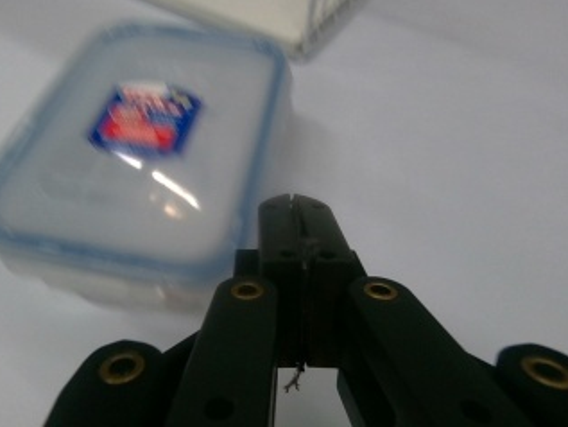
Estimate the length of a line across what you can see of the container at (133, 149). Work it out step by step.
Real size ≈ 9.2 cm
Opposite edges: (31, 116), (257, 198)
Size in the image = √((257 - 31)² + (198 - 116)²) = 240 px
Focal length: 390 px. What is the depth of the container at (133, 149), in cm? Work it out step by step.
Depth = focal length · real size / size in the image = 390 · 9.2 / 240 = 14.9 cm
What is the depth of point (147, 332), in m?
0.15
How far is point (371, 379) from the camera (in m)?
0.06
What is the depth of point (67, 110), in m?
0.15
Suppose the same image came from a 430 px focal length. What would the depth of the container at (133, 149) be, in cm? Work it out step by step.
Depth = focal length · real size / size in the image = 430 · 9.2 / 240 = 16.5 cm
